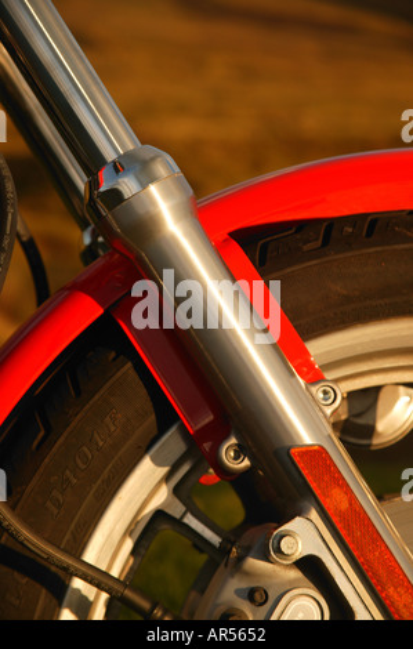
The distance from the camera to the black cable at pixel 33,260 is 29.8 inches.
The distance from the camera to pixel 227,329 comes out to 22.2 inches.
The image puts pixel 152,452 at a depth of 24.1 inches.
